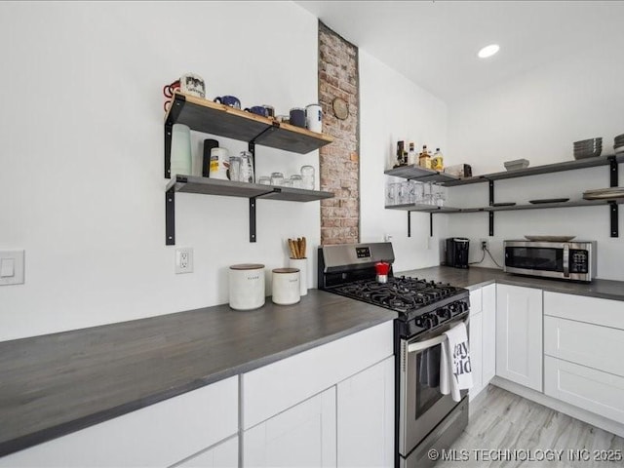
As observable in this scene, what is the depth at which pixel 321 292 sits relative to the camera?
5.67ft

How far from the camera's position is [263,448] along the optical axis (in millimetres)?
860

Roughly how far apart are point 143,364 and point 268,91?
1.53 m

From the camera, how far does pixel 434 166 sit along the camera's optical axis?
2.49 metres

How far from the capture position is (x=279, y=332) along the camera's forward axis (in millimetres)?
1047

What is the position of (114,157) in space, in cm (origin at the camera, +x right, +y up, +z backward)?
(-85, 33, -115)

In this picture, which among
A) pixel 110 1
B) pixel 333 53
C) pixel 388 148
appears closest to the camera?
pixel 110 1

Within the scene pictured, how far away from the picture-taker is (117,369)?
781 millimetres

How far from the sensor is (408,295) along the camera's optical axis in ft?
5.02

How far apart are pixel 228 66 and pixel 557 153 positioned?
9.10 ft

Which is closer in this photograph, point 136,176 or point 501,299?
point 136,176

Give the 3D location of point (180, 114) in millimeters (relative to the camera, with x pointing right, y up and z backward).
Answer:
(-578, 527, -1177)

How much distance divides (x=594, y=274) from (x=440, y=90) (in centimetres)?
215

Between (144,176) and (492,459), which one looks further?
(492,459)

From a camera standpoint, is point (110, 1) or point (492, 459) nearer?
point (110, 1)

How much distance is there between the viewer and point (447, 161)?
3.11 meters

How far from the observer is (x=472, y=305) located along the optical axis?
190cm

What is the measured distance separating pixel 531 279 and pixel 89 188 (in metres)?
2.95

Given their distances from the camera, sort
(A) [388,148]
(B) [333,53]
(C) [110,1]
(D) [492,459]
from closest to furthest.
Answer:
(C) [110,1], (D) [492,459], (B) [333,53], (A) [388,148]

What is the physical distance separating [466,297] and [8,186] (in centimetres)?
228

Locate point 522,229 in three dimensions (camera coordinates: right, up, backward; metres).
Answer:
(2.00, 0.04, -2.54)

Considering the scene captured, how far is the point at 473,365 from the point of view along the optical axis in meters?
1.92

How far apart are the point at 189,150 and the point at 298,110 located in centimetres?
60
